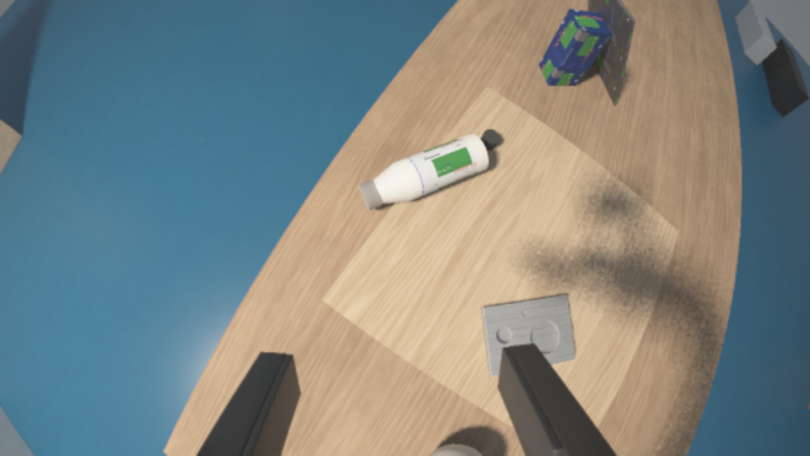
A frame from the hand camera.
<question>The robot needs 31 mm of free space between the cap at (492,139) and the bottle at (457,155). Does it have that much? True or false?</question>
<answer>false</answer>
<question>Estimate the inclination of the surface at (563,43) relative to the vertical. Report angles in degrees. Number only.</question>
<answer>0</answer>
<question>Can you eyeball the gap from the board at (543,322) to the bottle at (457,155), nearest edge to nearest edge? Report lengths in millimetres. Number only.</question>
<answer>134</answer>
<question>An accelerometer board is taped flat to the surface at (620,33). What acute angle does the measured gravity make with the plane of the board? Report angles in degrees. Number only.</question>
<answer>27</answer>
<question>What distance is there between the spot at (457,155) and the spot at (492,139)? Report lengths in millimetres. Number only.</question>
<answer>70</answer>
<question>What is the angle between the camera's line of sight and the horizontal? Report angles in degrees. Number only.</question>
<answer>73</answer>
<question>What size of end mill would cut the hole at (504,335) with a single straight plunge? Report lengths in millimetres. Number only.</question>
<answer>18</answer>
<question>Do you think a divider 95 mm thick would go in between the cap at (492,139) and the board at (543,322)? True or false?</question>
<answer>true</answer>
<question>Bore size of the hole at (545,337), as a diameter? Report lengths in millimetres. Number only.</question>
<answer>37</answer>
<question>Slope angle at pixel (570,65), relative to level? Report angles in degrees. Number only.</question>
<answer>90</answer>
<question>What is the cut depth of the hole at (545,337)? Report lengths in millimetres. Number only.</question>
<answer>6</answer>
